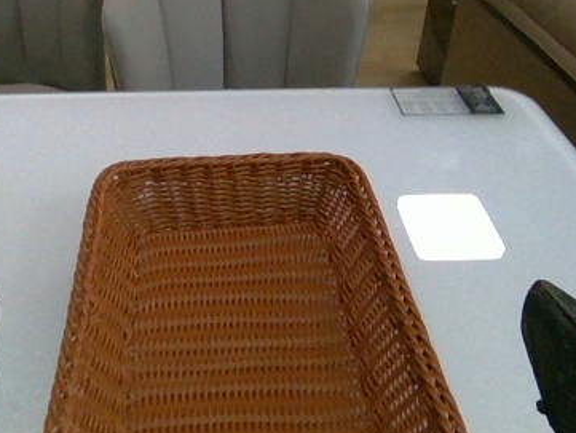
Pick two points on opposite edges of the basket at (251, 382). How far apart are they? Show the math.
True span ~ 24.5 cm
Edge pixels: (63, 341), (430, 341)
Span in the image = 430 - 63 = 367 px
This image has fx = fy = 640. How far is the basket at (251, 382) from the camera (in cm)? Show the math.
Distance = focal length * true span / span in the image = 640 * 24.5 / 367 = 42.7 cm
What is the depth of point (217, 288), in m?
0.543
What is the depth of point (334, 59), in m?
1.121
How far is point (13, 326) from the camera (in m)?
0.522
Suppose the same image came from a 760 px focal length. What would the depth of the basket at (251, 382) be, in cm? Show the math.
Distance = focal length * true span / span in the image = 760 * 24.5 / 367 = 50.7 cm
